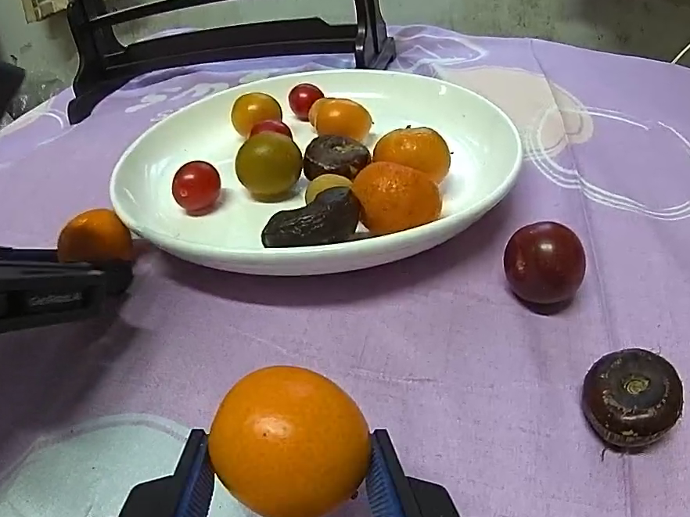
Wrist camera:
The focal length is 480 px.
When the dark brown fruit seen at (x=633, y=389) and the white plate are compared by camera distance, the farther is the white plate.
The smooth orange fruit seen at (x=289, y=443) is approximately 37 millimeters in width.
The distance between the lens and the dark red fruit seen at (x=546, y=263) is 185 millimeters.
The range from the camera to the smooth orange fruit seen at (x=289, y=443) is 101 millimeters.
